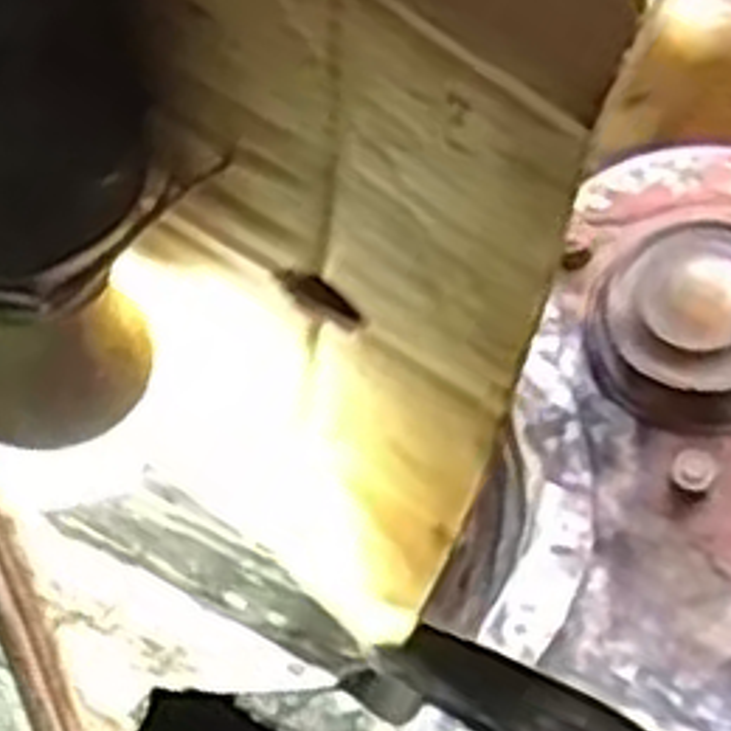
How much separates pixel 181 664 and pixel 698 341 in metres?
0.203

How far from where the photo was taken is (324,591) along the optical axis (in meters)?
0.486

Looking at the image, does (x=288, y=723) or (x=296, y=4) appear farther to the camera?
(x=288, y=723)

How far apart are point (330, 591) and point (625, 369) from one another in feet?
0.463

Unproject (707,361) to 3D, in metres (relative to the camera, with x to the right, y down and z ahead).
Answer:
(0.112, -0.002, 0.549)

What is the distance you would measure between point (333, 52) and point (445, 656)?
0.262 meters

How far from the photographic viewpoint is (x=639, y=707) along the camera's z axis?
54.0 cm

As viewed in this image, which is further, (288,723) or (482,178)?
(288,723)

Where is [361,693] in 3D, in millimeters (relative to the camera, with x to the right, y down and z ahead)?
(-1, 107, 553)

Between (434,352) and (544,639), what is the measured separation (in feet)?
0.724

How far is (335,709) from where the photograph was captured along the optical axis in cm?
55.4

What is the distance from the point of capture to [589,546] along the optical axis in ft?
1.838

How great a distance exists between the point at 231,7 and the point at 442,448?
0.460 feet

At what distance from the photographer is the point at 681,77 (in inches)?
24.65

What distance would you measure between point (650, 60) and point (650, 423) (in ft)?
0.480

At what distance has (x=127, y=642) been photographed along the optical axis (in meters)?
0.565

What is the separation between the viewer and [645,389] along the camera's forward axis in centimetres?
55.7

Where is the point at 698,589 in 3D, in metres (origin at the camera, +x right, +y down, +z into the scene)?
(0.108, 0.072, 0.546)

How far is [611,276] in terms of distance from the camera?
0.578 metres

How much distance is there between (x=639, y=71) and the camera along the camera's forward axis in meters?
0.626
